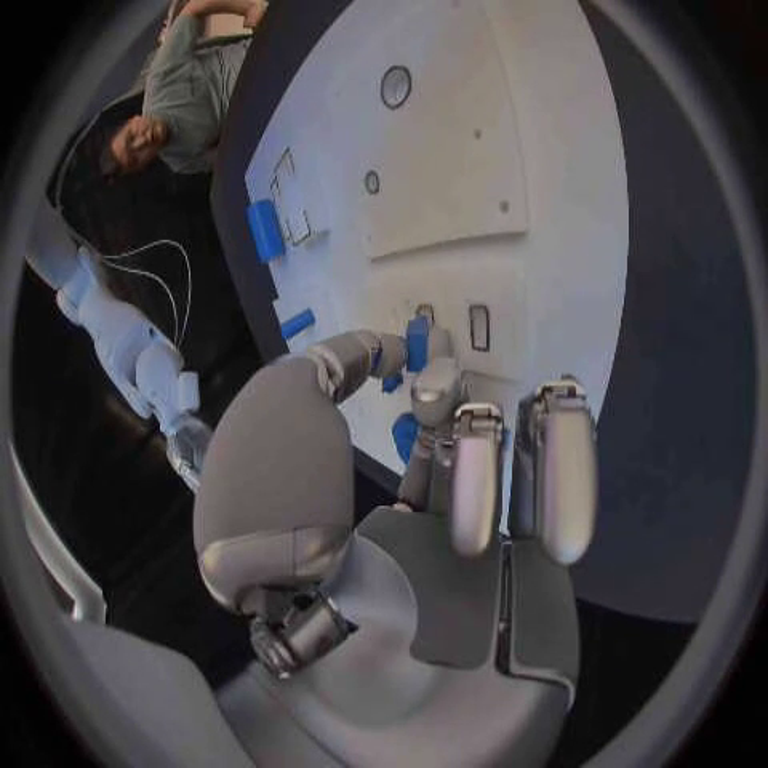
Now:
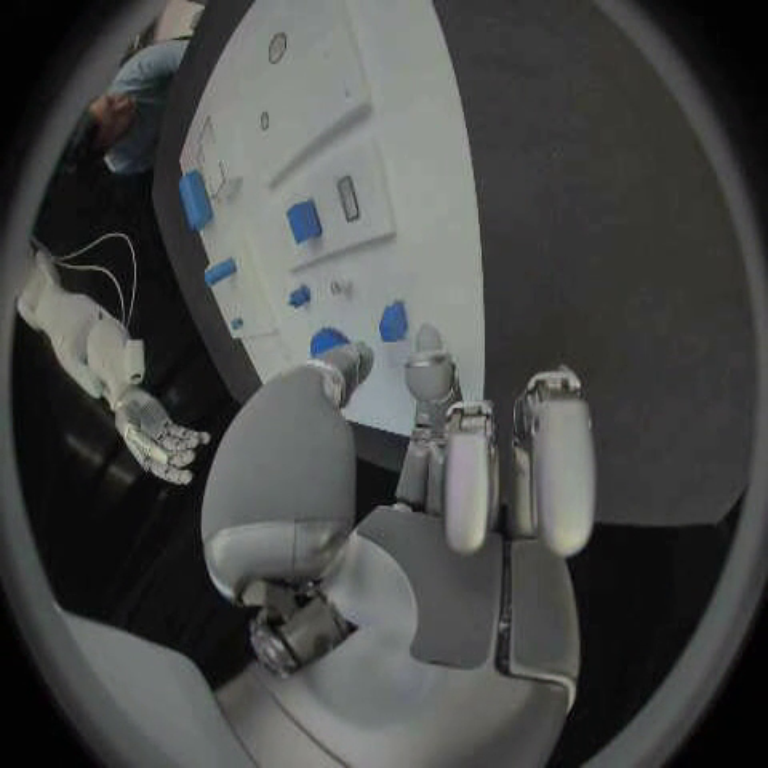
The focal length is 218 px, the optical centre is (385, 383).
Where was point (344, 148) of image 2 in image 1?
[484, 266]
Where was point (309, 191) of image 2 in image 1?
[429, 293]
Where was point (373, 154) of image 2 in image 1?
[520, 293]
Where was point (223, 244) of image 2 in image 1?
[299, 290]
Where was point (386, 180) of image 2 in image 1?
[526, 324]
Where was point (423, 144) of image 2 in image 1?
[576, 306]
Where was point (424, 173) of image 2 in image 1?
[569, 336]
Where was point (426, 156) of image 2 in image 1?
[576, 319]
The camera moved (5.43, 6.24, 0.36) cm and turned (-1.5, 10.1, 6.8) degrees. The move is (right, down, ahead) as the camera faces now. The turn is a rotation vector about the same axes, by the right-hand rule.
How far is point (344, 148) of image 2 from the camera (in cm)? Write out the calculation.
Same point in image 1: (484, 266)
Lens distortion: too large to triangulate
Depth by eye ≈ 10.7 cm
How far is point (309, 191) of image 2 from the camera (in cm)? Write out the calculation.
Same point in image 1: (429, 293)
Lens distortion: too large to triangulate
Depth by eye ≈ 13.2 cm
